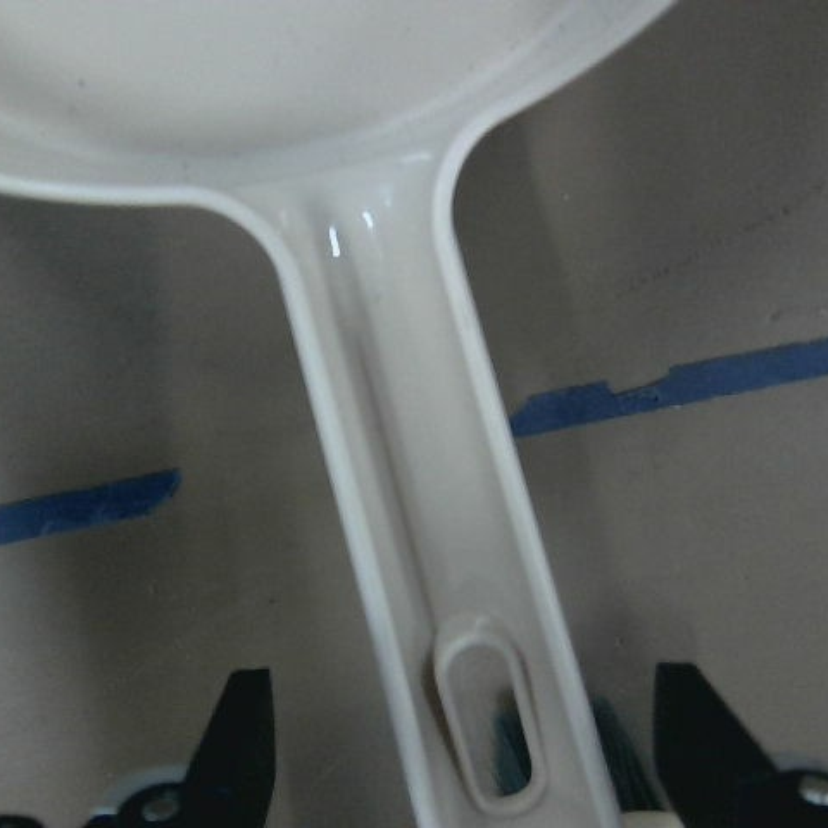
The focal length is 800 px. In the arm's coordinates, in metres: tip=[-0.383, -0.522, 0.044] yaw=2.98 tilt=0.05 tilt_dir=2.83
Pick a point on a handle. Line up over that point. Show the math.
Handle: at (456, 587)
Spot straight below the gripper: (460, 703)
Error right in the image ≈ -0.003 m
Error up in the image ≈ 0.031 m
Image right, in the arm's axes = (cos(yaw), sin(yaw)) = (cos(2.98), sin(2.98)) = (-0.987, 0.161)
Image up, in the arm's axes = (-sin(yaw), cos(yaw)) = (-0.161, -0.987)
Move = error right × image right + error up × image up = -0.003 × (-0.987, 0.161) + 0.031 × (-0.161, -0.987) = (-0.002, -0.031) m
Target = tip + move = (-0.383, -0.522) + (-0.002, -0.031) = (-0.385, -0.553) m
Distance to move = √((-0.002)² + (-0.031)²) = 0.031 m
Lined up before the move (within 0.02 m)? 0.031 ≥ 0.02, so no
